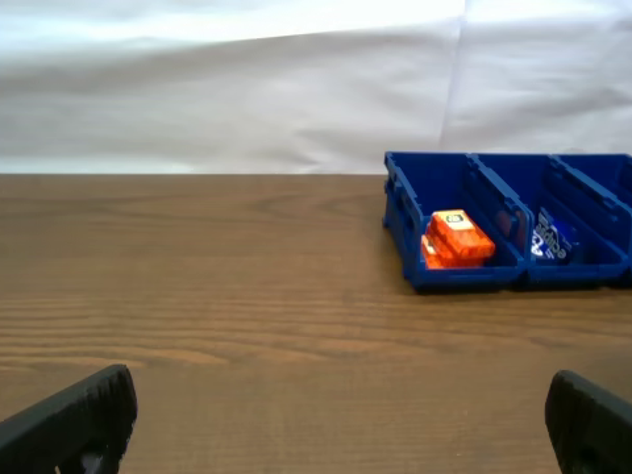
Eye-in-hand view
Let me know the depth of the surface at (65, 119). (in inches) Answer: 22 in.
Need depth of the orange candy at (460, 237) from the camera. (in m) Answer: 0.39 m.
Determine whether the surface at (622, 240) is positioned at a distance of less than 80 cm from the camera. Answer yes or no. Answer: Yes.
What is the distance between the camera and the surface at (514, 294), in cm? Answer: 39 cm.
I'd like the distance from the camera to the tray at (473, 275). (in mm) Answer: 369 mm.
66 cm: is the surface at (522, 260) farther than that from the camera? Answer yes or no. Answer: No.
